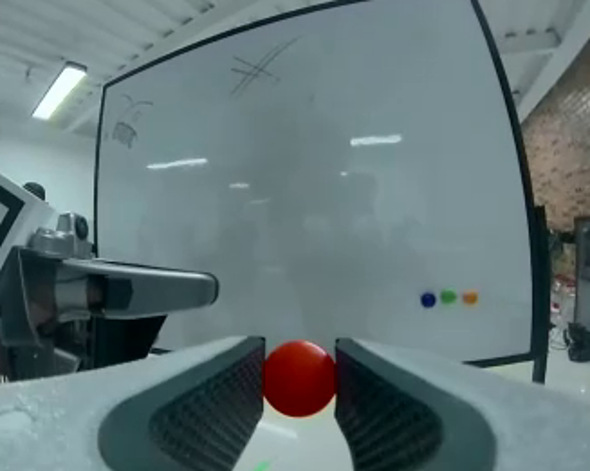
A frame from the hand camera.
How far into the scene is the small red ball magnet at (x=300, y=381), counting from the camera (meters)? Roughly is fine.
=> 0.11 m
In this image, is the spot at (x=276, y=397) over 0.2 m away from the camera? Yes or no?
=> No
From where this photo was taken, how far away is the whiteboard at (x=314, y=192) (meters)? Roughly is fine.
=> 0.58 m
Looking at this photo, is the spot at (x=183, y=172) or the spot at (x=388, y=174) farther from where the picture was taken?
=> The spot at (x=183, y=172)
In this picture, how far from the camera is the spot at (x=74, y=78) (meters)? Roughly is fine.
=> 1.66 m
